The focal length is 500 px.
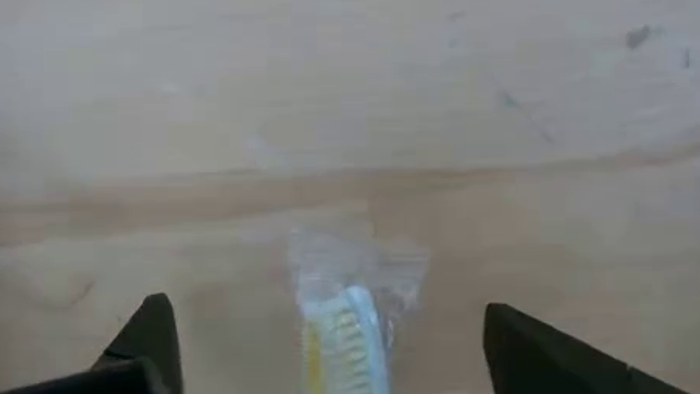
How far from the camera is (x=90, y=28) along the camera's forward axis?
0.443 ft

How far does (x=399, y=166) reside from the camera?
0.414ft

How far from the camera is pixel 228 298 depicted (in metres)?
0.13

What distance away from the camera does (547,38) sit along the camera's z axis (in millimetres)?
120

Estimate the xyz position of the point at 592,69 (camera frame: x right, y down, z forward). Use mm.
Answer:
(56, -30, 119)

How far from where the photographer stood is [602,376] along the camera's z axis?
0.07 m

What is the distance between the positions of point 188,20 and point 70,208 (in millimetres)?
61

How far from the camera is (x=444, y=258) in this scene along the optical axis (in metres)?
0.13

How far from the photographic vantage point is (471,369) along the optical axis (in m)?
0.13

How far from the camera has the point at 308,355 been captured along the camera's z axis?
0.431 feet

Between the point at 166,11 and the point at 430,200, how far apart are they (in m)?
0.08

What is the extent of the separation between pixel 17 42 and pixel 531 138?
138 mm

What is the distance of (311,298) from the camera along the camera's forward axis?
0.428 ft

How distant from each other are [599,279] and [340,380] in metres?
0.07

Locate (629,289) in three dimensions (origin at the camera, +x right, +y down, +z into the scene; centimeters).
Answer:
(6.7, 2.2, 12.0)

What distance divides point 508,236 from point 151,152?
0.311ft

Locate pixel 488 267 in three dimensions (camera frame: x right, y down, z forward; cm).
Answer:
(3.4, 1.8, 12.4)

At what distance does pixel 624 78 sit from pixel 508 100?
2.6 centimetres
